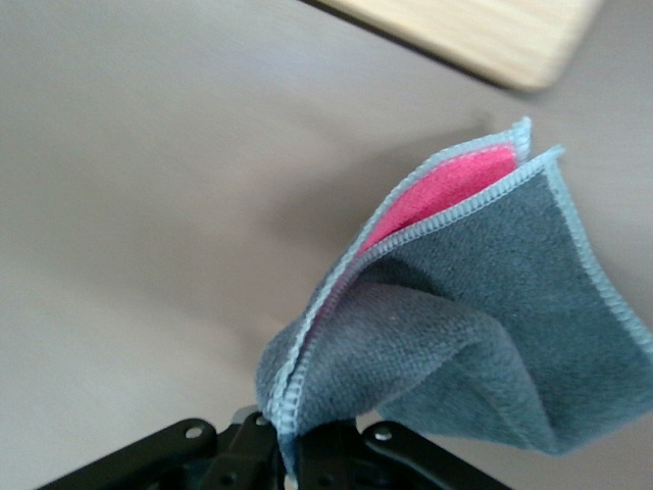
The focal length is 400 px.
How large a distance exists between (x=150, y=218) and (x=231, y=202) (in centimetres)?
4.4

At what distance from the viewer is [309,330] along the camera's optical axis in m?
0.125

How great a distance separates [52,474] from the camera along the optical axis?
27.0 cm

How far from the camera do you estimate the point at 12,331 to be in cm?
23.3

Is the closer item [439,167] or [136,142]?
[439,167]

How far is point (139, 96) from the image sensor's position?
0.576ft

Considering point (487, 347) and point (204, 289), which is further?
point (204, 289)

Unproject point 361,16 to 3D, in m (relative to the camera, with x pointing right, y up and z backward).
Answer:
(0.012, 0.086, -0.147)

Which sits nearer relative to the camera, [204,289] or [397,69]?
[397,69]

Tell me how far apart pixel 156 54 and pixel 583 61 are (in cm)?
17.1

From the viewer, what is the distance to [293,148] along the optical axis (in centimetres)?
17.3

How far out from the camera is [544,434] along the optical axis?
0.182 metres

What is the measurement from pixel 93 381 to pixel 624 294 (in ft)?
0.940

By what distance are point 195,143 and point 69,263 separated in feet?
0.334

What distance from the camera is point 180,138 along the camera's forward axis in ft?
0.588

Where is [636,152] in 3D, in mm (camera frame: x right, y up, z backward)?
(121, 37, -154)

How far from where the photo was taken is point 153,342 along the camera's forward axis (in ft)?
0.721
